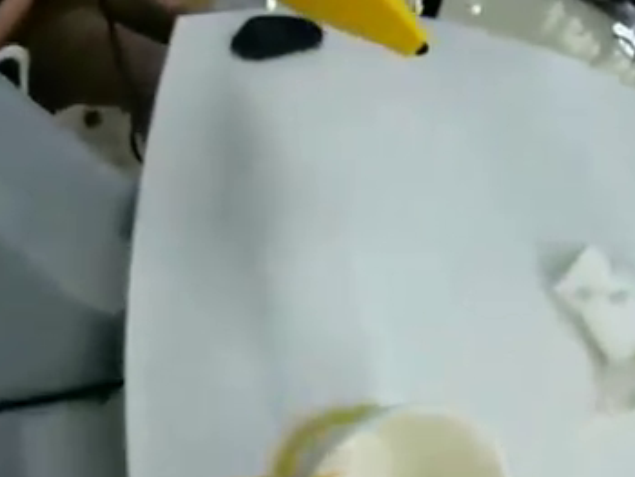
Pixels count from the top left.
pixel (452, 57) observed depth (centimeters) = 42.5
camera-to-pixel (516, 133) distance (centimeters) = 36.5
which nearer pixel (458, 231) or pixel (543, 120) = pixel (458, 231)
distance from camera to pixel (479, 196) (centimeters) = 31.0
